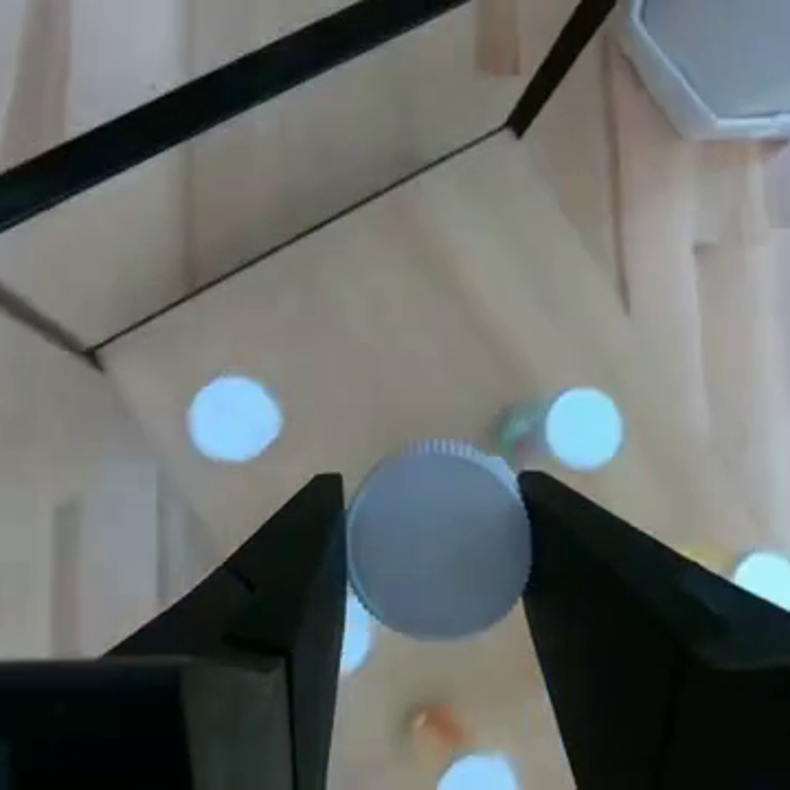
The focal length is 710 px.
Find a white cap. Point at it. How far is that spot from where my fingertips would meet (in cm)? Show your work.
Where the fingertips would meet: at (448, 507), depth: about 10.9 cm
White cap: at (437, 545), depth: about 9.4 cm
Forward = object depth - fingertip depth = 9.4 - 10.9 = -1.5 cm
Right of the fingertips: about -0.3 cm
Down from the fingertips: about 0.3 cm
Distance = sqrt(forward^2 + right^2 + down^2) = sqrt((-1.5)^2 + (-0.3)^2 + 0.3^2) = 1.6 cm
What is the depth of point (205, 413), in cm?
21.3
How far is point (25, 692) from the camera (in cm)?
3.4
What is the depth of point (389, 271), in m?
0.290
